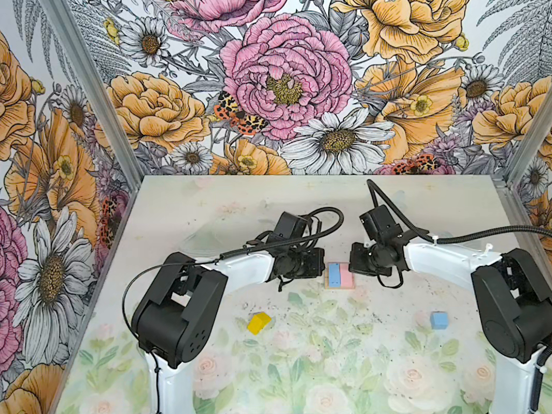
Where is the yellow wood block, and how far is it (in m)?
(260, 320), 0.919 m
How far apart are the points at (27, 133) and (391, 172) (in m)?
0.965
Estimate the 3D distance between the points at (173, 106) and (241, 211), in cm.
34.1
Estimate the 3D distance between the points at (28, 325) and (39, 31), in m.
0.602
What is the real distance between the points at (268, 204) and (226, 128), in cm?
24.6
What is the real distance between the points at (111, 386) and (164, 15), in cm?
81.9
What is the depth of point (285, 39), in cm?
93.3
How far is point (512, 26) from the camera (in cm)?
92.2
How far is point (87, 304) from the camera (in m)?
0.996
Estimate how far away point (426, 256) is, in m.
0.675
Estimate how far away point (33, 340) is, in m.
0.799
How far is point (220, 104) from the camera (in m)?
1.061
